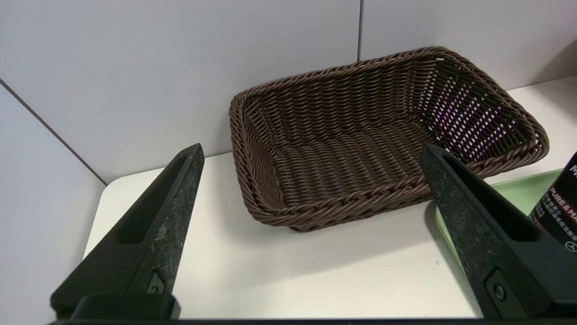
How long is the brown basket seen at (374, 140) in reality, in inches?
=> Approximately 11.8 in.
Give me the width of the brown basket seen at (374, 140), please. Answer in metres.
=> Approximately 0.189 m.
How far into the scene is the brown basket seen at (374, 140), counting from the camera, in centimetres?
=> Approximately 41.4 cm.
